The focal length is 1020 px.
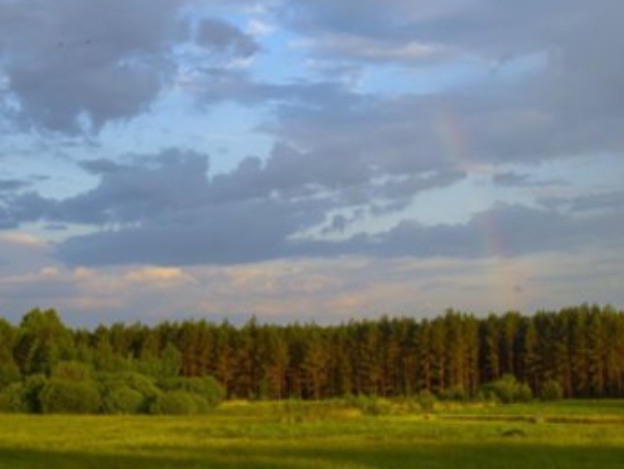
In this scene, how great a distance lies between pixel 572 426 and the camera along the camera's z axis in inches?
2722

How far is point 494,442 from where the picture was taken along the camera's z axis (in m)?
52.8

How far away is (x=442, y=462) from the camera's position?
4007 centimetres

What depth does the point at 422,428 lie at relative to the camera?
228 feet

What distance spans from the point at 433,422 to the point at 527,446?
30.2m

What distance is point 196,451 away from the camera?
1886 inches

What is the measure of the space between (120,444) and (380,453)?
16.1 meters

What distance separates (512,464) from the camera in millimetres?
39133

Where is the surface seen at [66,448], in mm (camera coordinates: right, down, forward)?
(-12255, 10678, 52142)

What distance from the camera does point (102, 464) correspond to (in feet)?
133

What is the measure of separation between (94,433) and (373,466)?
107 feet

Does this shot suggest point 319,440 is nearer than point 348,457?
No

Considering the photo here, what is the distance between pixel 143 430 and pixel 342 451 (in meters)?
26.8

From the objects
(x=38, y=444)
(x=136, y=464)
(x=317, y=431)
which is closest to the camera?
(x=136, y=464)

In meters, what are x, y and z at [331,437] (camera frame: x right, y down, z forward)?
(1.22, 12.22, 61.87)

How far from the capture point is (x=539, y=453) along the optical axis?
146 ft

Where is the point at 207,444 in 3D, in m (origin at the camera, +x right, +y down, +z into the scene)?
(-5.47, 11.01, 54.25)

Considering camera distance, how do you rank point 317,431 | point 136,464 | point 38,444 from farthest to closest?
point 317,431, point 38,444, point 136,464

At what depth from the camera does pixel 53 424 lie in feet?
262

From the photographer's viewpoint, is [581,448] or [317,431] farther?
[317,431]

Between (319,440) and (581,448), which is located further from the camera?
(319,440)

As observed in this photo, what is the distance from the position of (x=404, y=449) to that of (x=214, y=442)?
12701mm

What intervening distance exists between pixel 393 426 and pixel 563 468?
35837mm
